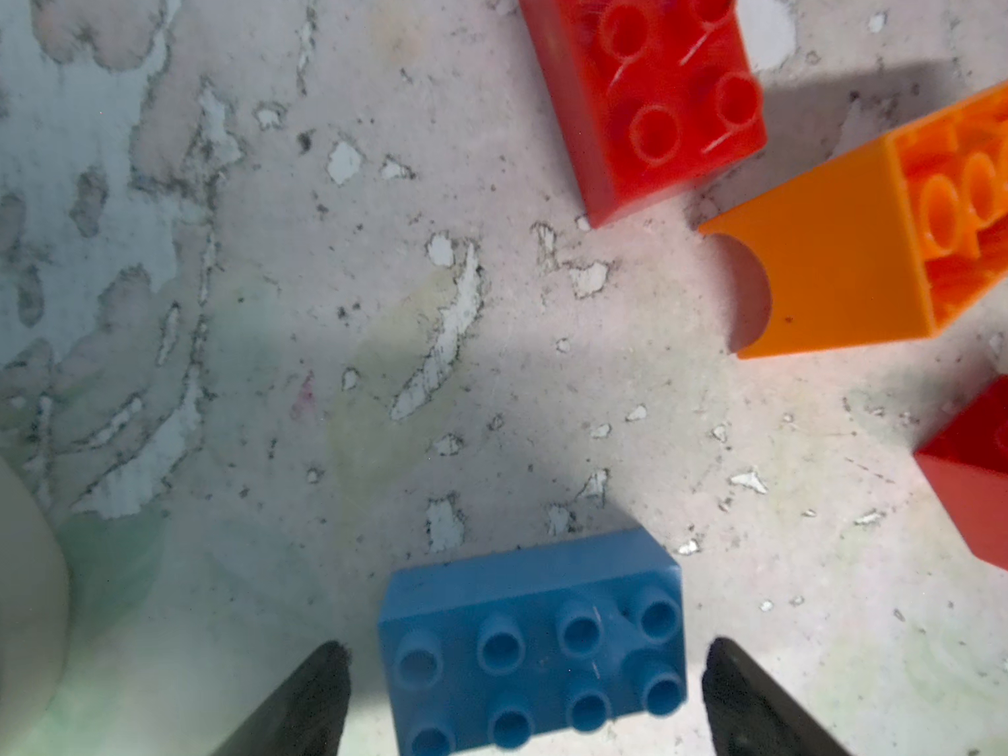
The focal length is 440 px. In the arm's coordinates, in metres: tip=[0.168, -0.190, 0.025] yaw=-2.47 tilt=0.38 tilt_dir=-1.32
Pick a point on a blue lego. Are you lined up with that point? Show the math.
Blue lego: at (533, 644)
Going straight down, the gripper lands at: (524, 647)
Error right in the image ≈ 0.001 m
Error up in the image ≈ 0.006 m
Image right, in the arm's axes = (cos(yaw), sin(yaw)) = (cos(-2.47), sin(-2.47)) = (-0.783, -0.622)
Image up, in the arm's axes = (-sin(yaw), cos(yaw)) = (0.622, -0.783)
Move = error right * image right + error up * image up = 0.001 * (-0.783, -0.622) + 0.006 * (0.622, -0.783) = (0.003, -0.005) m
Goal = tip + move = (0.168, -0.190) + (0.003, -0.005) = (0.171, -0.195) m
Length of the move = sqrt(0.003^2 + (-0.005)^2) = 0.006 m
Lined up (within 0.02 m)? 0.006 < 0.02, so yes
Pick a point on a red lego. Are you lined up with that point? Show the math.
Red lego: at (645, 88)
Going straight down, the gripper lands at: (524, 647)
Error right in the image ≈ 0.022 m
Error up in the image ≈ 0.103 m
Image right, in the arm's axes = (cos(yaw), sin(yaw)) = (cos(-2.47), sin(-2.47)) = (-0.783, -0.622)
Image up, in the arm's axes = (-sin(yaw), cos(yaw)) = (0.622, -0.783)
Move = error right * image right + error up * image up = 0.022 * (-0.783, -0.622) + 0.103 * (0.622, -0.783) = (0.047, -0.094) m
Goal = tip + move = (0.168, -0.190) + (0.047, -0.094) = (0.215, -0.284) m
Length of the move = sqrt(0.047^2 + (-0.094)^2) = 0.105 m
Lined up (within 0.02 m)? 0.105 >= 0.02, so no
